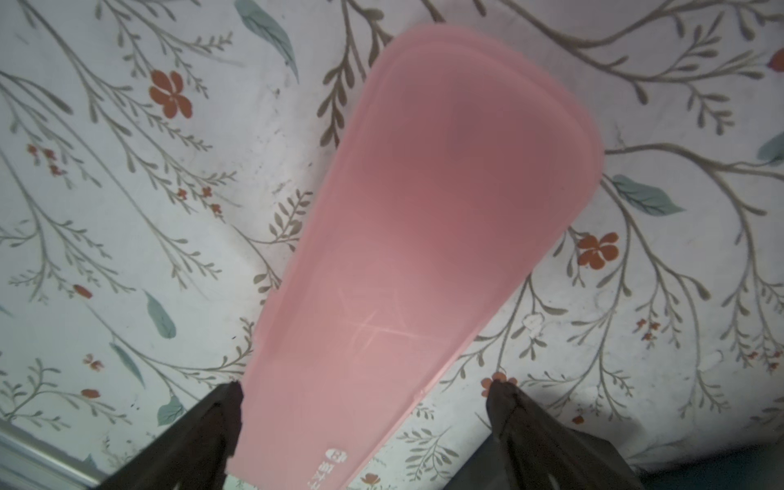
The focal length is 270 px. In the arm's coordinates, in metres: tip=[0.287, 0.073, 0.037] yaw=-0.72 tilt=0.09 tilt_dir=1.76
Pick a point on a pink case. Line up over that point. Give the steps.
Pink case: at (424, 212)
Going straight down, the gripper lands at: (377, 344)
Offset right in the image ≈ 0.016 m
Offset up in the image ≈ 0.054 m
Image right, in the arm's axes = (cos(yaw), sin(yaw)) = (cos(-0.72), sin(-0.72)) = (0.752, -0.659)
Image up, in the arm's axes = (-sin(yaw), cos(yaw)) = (0.659, 0.752)
Move = offset right × image right + offset up × image up = 0.016 × (0.752, -0.659) + 0.054 × (0.659, 0.752) = (0.048, 0.030) m
Goal = tip + move = (0.287, 0.073) + (0.048, 0.030) = (0.335, 0.103) m
Distance to move = √(0.048² + 0.030²) = 0.057 m
Already lined up (within 0.02 m)? 0.057 ≥ 0.02, so no
